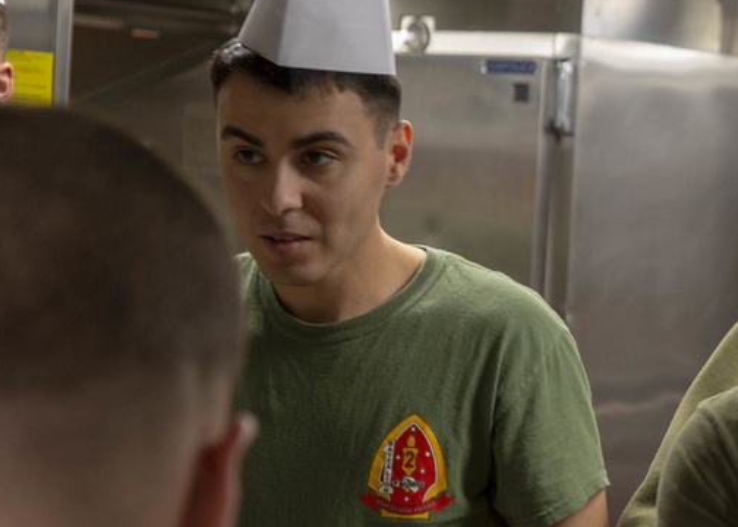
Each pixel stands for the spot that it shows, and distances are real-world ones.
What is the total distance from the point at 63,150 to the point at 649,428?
3.94 m

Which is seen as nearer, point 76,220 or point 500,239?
point 76,220

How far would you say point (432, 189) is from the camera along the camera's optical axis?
4.53 meters

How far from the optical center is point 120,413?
66 cm

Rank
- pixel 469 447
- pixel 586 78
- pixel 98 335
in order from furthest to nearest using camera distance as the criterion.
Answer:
pixel 586 78 > pixel 469 447 > pixel 98 335

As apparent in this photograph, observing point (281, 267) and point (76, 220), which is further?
point (281, 267)

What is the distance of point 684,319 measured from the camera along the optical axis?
4.65 meters

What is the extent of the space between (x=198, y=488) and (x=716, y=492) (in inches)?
41.4

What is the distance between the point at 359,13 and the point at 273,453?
56 cm

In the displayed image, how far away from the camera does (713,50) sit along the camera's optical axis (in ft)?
15.5

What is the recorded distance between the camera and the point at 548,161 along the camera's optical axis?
4.34m

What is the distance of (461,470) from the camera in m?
1.99

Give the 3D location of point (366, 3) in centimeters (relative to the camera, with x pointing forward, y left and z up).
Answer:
(212, 0, 33)

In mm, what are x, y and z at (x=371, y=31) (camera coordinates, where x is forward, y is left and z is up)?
(2091, -3, 293)

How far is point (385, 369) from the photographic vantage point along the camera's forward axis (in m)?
2.04

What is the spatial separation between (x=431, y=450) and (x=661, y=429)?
265 centimetres

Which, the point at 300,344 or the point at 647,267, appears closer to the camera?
the point at 300,344

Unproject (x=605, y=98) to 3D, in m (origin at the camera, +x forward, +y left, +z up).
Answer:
(4.40, -0.63, 0.44)

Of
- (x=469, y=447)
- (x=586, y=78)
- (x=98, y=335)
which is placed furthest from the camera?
(x=586, y=78)

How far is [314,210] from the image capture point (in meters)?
2.01

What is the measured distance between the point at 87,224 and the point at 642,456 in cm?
391

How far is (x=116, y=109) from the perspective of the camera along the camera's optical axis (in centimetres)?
516

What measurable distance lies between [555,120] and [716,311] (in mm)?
839
